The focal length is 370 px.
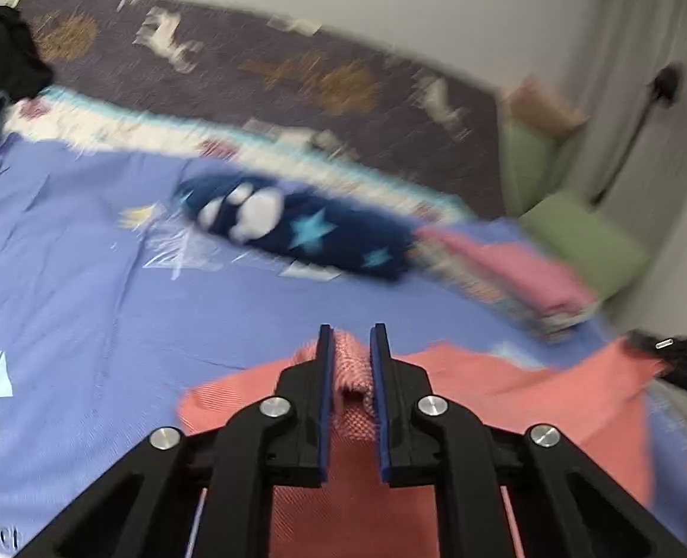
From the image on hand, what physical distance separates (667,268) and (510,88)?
1018mm

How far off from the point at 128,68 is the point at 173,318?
93.1 cm

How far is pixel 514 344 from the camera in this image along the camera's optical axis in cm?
43.0

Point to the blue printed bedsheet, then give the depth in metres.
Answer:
(62, 273), 0.328 metres

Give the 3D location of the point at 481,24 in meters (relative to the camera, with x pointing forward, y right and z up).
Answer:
(1.157, 0.564, 1.034)

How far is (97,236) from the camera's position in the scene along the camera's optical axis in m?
0.379

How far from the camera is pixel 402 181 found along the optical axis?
39.28 inches

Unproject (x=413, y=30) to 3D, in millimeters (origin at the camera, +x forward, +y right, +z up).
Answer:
(1124, 258, 926)

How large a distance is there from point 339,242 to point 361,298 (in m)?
0.089

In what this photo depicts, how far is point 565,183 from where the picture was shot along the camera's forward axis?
1.440 meters

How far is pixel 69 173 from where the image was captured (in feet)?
1.635

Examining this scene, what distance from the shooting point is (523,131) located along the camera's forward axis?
1.316 m

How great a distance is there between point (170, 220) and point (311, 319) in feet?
0.917

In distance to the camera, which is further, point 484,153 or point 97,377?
point 484,153

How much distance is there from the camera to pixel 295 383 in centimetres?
9.3

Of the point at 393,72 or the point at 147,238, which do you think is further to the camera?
the point at 393,72

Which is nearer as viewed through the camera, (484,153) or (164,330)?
(164,330)

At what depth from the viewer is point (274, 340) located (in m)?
0.315

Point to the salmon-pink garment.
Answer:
(514, 392)
